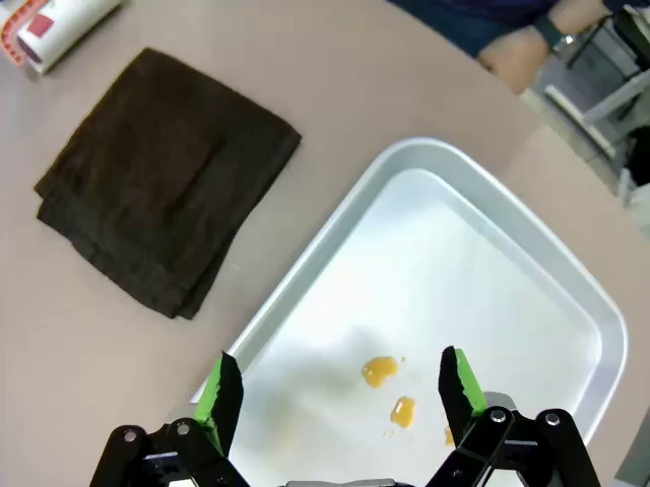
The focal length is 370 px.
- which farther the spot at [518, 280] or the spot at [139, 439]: The spot at [518, 280].
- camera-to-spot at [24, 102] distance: 24.4 cm.
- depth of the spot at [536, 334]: 26.9 cm.
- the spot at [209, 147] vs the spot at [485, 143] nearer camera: The spot at [209, 147].
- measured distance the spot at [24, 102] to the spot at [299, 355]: 33.5 cm.
